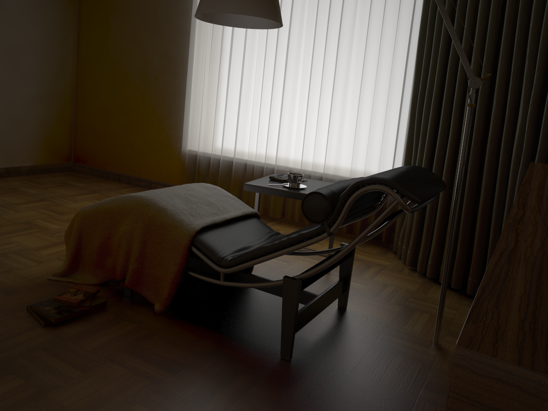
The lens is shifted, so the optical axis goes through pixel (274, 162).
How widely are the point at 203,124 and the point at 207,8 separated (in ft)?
7.16

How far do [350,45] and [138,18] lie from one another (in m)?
2.36

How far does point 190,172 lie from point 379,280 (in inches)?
87.9

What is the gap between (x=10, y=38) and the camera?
464 cm

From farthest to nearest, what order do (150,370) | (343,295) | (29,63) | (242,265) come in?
(29,63)
(343,295)
(242,265)
(150,370)

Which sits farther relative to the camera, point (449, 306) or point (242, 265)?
point (449, 306)

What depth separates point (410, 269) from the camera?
3.14 m

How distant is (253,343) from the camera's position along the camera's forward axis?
202cm

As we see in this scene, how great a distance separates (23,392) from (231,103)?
116 inches

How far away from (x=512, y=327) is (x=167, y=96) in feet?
15.0

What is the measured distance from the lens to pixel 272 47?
3957 millimetres

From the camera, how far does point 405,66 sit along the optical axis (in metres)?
3.39

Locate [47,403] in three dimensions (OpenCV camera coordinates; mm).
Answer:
(-734, 778, 1530)

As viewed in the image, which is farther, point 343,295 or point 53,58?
point 53,58

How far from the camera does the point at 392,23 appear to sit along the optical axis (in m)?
3.46

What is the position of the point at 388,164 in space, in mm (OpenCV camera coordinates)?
(862, 12, 3551)

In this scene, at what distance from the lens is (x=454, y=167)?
2.86 m

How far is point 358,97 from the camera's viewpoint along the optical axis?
363 centimetres

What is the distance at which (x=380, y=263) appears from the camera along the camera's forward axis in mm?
3212

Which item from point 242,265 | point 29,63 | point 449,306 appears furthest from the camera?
point 29,63

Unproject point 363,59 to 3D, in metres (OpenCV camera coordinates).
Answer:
(0.68, -0.78, 3.58)

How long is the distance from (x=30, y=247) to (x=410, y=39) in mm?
2878

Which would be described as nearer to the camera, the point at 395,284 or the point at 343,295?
the point at 343,295
